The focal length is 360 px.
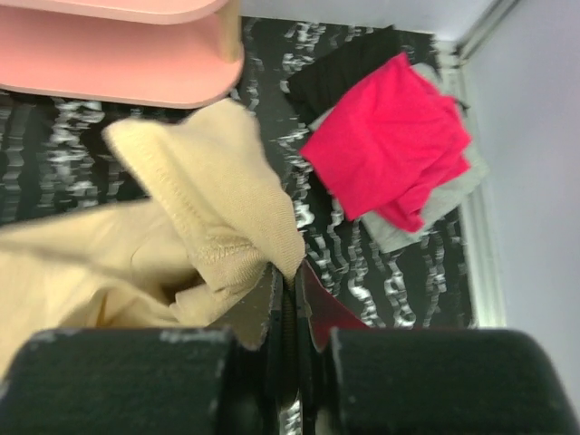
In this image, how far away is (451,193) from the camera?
0.541 m

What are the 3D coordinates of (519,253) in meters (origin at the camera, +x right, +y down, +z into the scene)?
(0.354, 0.050, 0.551)

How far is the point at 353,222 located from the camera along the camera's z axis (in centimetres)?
54.0

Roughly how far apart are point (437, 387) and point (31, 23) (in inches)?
27.50

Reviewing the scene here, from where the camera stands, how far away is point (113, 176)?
0.508 meters

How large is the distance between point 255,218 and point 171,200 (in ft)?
0.109

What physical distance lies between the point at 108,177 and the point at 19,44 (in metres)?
0.231

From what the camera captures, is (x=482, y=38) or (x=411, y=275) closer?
(x=411, y=275)

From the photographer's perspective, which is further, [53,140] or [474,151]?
[474,151]

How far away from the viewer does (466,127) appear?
0.639 metres

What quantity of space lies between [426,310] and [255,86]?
0.439 meters

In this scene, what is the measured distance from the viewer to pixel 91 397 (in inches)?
1.20

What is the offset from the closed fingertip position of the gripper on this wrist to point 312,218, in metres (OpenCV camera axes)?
(0.029, -0.023, 0.384)

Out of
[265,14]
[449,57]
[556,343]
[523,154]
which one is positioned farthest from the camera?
[449,57]

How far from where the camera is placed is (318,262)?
51.8cm

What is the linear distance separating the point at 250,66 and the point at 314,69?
0.350 feet

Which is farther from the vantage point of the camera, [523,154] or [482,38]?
[482,38]

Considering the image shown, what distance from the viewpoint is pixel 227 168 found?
0.436 feet

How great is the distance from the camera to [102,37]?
528 mm

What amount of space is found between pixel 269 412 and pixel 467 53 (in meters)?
0.768

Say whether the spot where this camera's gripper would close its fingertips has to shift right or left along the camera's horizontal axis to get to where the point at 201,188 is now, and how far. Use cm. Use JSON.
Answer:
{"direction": "left", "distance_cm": 3.3}

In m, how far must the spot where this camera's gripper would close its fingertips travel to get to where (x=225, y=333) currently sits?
0.114

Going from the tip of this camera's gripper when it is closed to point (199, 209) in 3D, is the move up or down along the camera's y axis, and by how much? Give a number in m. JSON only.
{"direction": "up", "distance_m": 0.024}

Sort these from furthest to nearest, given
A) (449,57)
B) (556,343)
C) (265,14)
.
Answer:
(449,57), (265,14), (556,343)

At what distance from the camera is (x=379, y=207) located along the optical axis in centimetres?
49.5

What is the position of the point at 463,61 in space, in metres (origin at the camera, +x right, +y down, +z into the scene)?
(0.324, -0.306, 0.671)

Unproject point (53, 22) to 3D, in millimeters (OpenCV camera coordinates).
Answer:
(-356, -296, 522)
